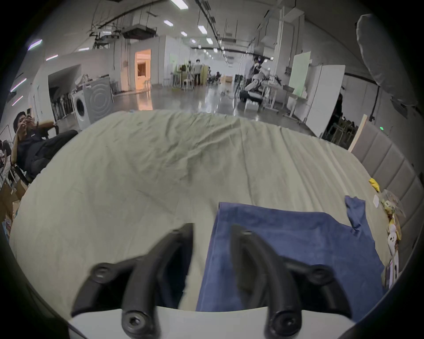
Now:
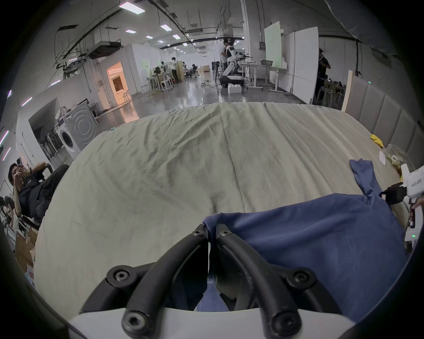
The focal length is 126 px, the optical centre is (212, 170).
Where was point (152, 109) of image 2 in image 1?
[168, 103]
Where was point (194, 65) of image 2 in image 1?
[218, 73]
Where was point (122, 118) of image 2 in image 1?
[137, 104]
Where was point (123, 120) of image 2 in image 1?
[138, 107]
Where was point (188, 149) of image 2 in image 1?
[208, 151]
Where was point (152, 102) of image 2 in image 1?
[170, 96]
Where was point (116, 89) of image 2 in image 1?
[138, 74]
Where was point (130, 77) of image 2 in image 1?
[156, 67]
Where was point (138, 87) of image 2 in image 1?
[160, 79]
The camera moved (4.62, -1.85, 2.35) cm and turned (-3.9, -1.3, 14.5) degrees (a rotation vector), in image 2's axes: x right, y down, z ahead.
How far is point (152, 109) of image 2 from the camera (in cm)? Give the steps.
In image 1: (168, 103)
Lens distortion: too large to triangulate
Depth by eye ≈ 271.1 cm
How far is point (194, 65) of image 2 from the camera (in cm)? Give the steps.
In image 1: (218, 73)
Lens distortion: too large to triangulate
Depth by eye ≈ 469.4 cm
